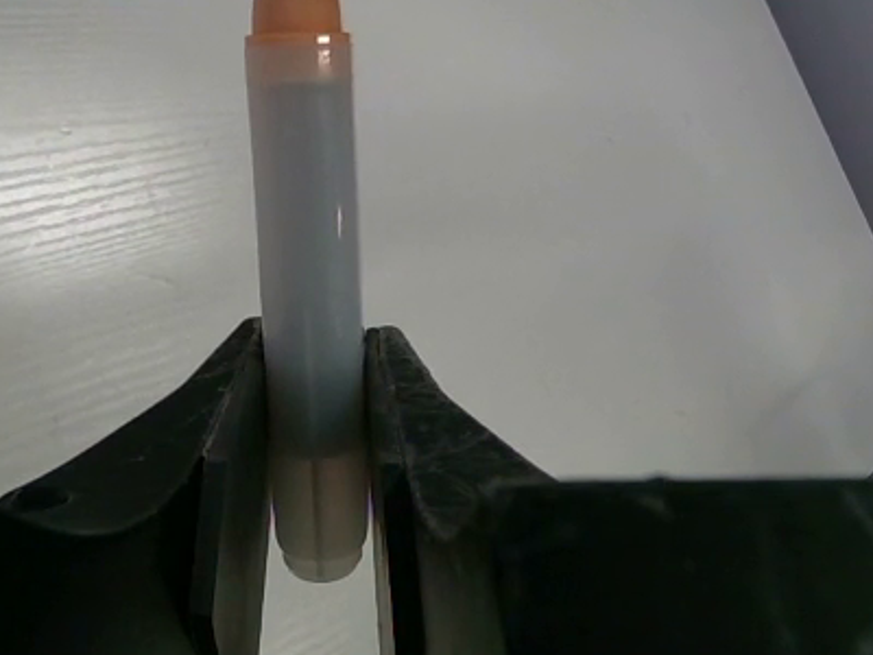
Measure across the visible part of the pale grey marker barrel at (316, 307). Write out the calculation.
Physical size ~ 1.4 cm
Edge pixels: (264, 310), (362, 305)
Apparent size = sqrt((362 - 264)**2 + (310 - 305)**2) = 98 px
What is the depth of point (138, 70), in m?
0.296
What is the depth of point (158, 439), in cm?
9.2
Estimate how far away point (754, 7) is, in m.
0.645
